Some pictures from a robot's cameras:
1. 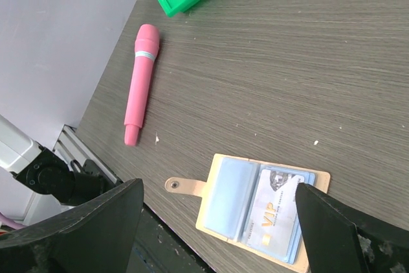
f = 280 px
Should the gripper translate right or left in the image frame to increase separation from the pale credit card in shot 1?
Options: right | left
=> left
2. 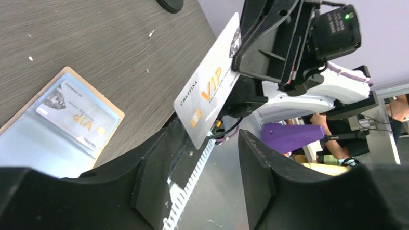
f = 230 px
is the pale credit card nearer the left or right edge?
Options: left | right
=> left
